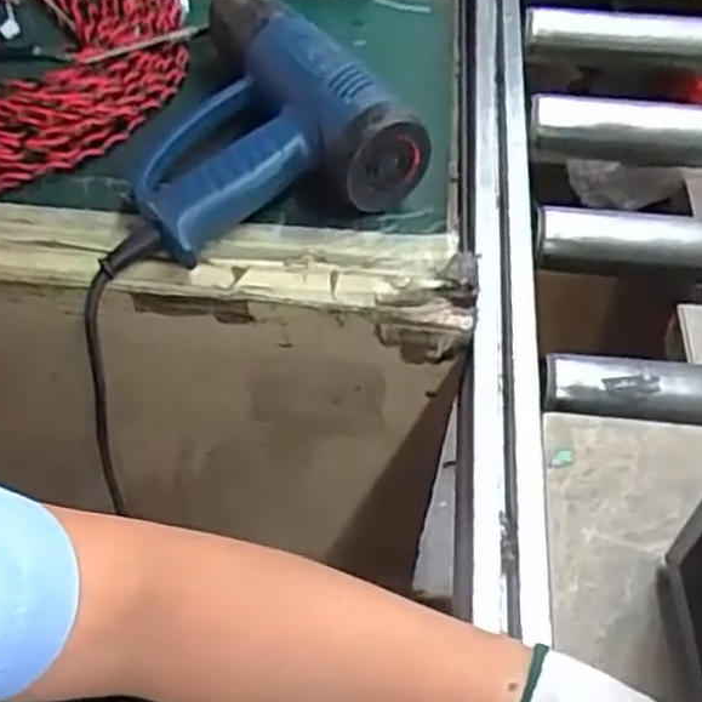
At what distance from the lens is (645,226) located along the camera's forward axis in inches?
26.15

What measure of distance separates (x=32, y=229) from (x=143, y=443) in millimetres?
179

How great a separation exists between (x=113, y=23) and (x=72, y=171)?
0.631 ft

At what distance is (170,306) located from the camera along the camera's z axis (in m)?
0.569

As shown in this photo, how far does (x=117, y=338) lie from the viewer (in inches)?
23.53

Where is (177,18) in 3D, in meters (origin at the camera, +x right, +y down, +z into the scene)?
(-0.148, -0.281, 0.776)

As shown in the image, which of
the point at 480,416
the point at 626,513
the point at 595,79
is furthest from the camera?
the point at 595,79

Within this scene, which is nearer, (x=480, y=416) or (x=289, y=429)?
(x=480, y=416)

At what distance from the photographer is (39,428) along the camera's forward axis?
65.0cm

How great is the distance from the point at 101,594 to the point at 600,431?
0.303 metres

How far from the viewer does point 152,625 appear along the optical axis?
335 millimetres

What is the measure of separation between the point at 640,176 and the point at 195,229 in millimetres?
761

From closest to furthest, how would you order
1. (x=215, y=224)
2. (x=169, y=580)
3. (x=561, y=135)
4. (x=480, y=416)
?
(x=169, y=580) → (x=480, y=416) → (x=215, y=224) → (x=561, y=135)

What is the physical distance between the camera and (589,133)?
2.517ft

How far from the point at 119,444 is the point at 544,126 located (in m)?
0.447

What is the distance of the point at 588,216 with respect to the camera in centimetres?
66.5

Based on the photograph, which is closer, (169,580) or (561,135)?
(169,580)

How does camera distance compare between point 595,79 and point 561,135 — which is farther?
point 595,79

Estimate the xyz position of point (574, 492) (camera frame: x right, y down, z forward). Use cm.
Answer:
(12.2, 7.8, 47.9)

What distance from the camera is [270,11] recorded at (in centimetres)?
66.2

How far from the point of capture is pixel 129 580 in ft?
1.116

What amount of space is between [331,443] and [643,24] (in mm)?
518

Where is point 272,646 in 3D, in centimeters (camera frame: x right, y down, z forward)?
(-3.1, 11.7, 33.6)
